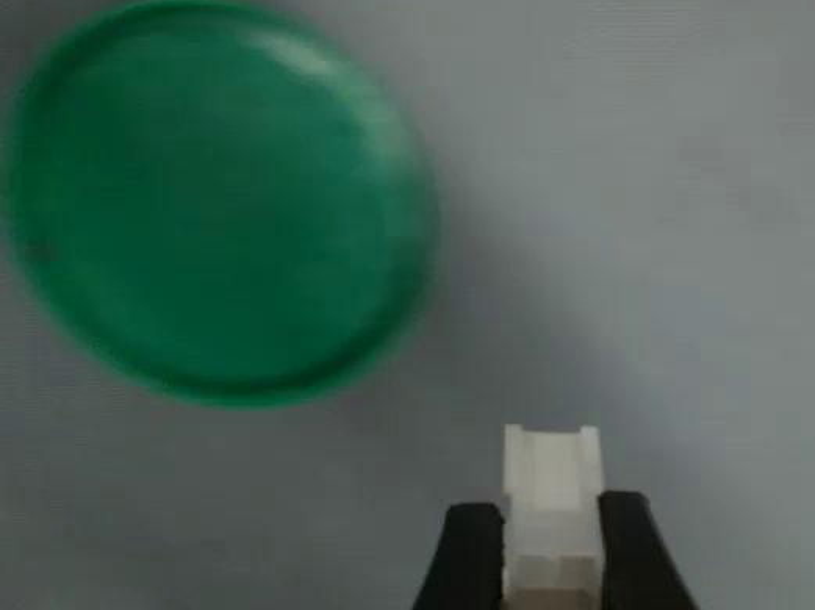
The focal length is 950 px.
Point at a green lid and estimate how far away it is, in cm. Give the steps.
Pixel: (213, 194)
Endpoints: (41, 62), (394, 340)
Apparent span = √((394 − 41)² + (340 − 62)²) = 449 px
Physical span ≈ 9.0 cm
Distance = focal length × physical span / apparent span = 950 × 9.0 / 449 = 19.0 cm
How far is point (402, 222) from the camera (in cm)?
20.6
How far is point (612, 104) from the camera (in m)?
0.21
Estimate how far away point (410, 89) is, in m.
0.20
